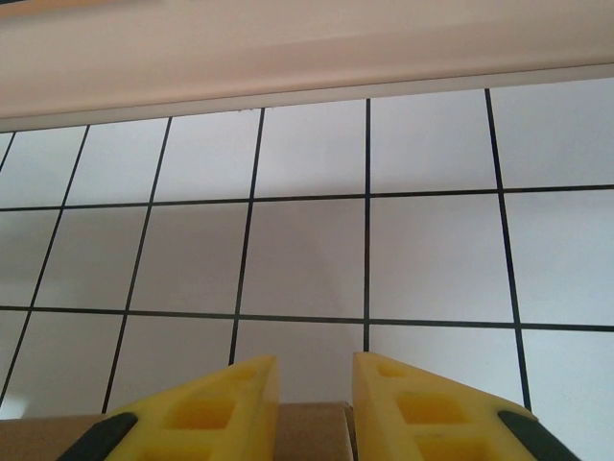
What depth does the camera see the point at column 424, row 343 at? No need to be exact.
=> It's roughly 26 cm from the lens.
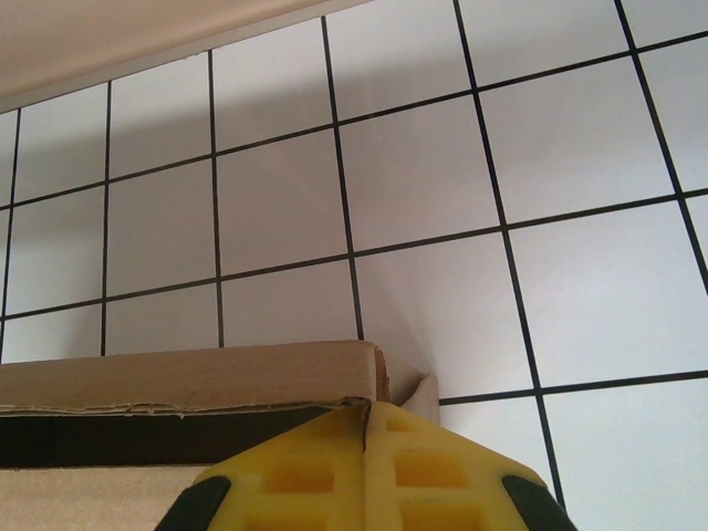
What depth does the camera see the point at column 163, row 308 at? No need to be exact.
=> It's roughly 32 cm from the lens.
